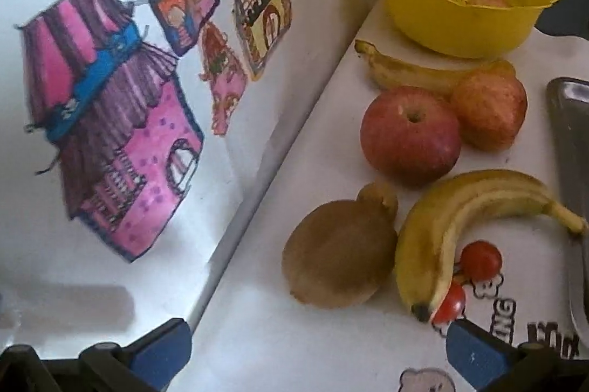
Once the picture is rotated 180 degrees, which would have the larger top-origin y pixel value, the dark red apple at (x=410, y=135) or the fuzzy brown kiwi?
the dark red apple
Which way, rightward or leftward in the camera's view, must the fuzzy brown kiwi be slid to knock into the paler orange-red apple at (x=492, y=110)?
rightward
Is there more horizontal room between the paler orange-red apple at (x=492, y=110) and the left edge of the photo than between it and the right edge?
yes
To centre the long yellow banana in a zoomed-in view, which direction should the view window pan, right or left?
right
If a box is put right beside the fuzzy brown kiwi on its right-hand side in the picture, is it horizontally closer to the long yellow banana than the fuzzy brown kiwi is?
yes
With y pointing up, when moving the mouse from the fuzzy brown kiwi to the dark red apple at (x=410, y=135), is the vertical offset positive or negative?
positive
